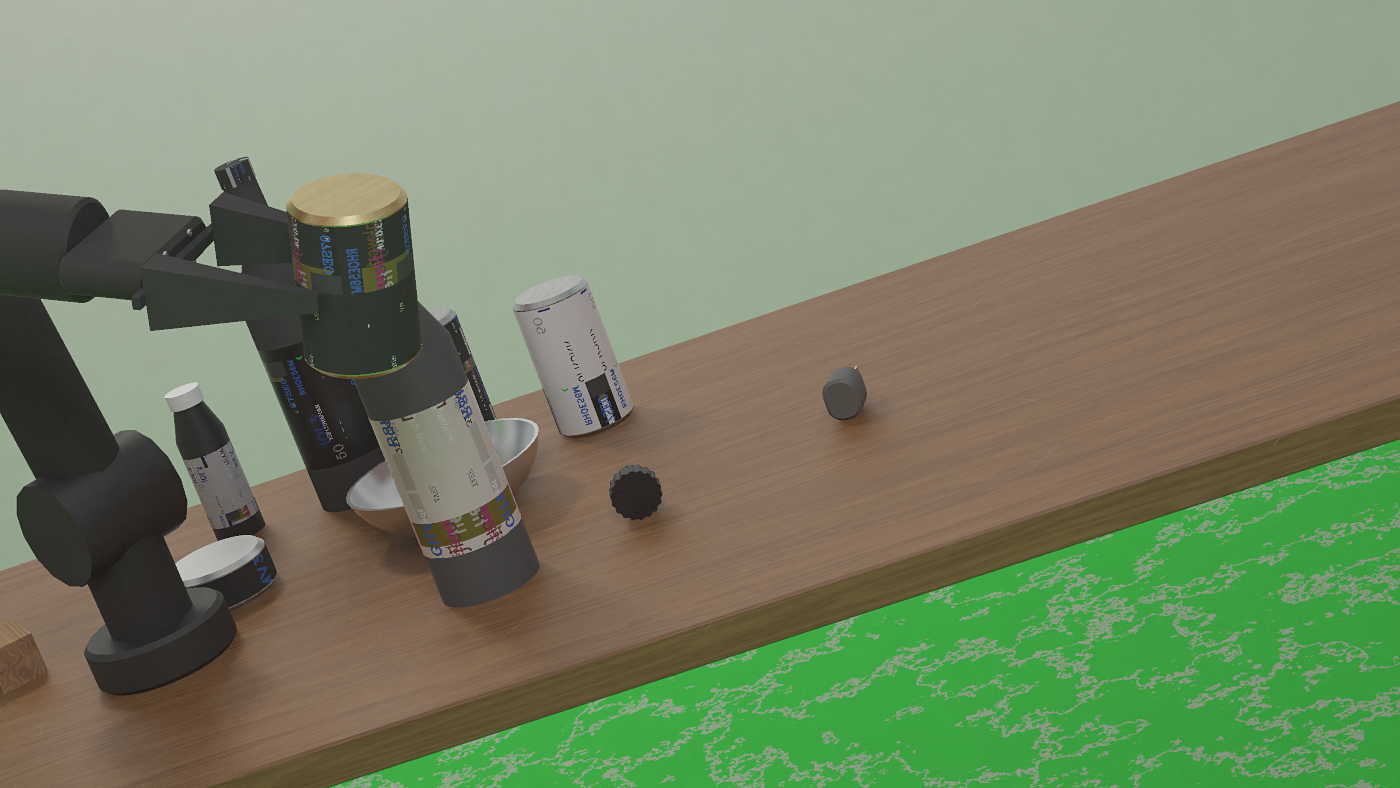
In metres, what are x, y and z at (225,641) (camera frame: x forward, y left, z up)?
(2.003, 0.356, -0.186)

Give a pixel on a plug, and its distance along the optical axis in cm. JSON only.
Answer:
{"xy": [844, 393], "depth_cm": 200.9}

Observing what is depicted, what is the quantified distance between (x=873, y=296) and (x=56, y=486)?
28.65 inches

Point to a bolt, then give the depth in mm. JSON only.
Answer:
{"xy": [635, 492], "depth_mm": 1960}

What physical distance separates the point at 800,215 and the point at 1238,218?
211.2cm

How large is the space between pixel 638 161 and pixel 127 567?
235.8cm

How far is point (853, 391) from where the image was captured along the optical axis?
2007mm

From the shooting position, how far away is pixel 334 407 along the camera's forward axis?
7.235 ft

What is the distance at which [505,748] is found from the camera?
3603 millimetres

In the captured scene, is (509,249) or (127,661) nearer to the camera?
(127,661)

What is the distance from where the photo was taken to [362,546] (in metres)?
2.13

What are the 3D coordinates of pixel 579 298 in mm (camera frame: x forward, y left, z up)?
(2168, 98, 78)

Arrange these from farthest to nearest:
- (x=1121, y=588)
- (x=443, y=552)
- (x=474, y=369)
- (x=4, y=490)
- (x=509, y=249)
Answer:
(x=4, y=490)
(x=509, y=249)
(x=1121, y=588)
(x=474, y=369)
(x=443, y=552)

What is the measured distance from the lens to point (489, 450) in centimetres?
190.8

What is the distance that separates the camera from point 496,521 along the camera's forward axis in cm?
190.6

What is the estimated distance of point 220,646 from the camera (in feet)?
6.55

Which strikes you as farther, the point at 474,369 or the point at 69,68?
the point at 69,68

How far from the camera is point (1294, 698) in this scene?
299.1 cm

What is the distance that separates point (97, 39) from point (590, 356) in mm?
2377
